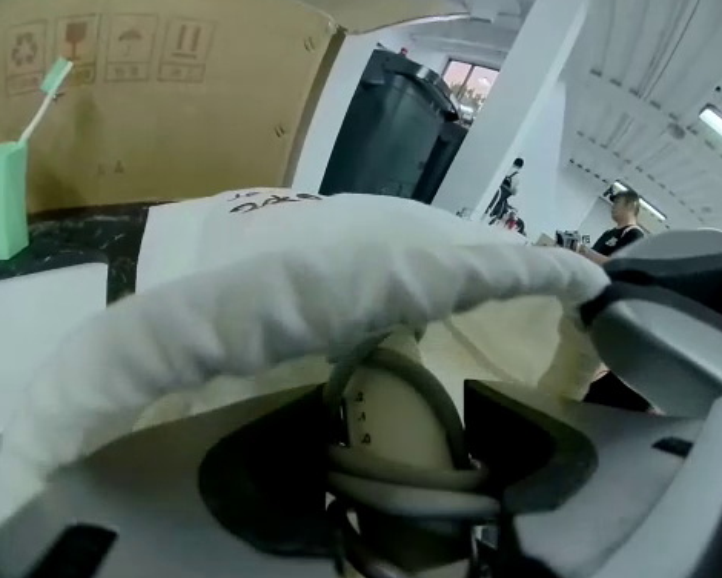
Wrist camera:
Question: Tell me how far it is between the surface at (530,82) and the surface at (463,94). I need it in cm. Round it.
Answer: About 497 cm

Question: Between the surface at (530,82) and the surface at (298,73), which is at greater depth?
Answer: The surface at (530,82)

Question: depth from camera for the surface at (423,194)
I need it in cm. Round it.
Answer: About 126 cm

